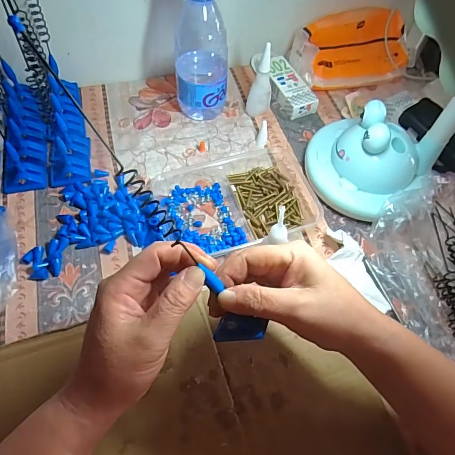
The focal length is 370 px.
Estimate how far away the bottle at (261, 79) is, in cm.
47.1
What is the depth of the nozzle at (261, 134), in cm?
46.8
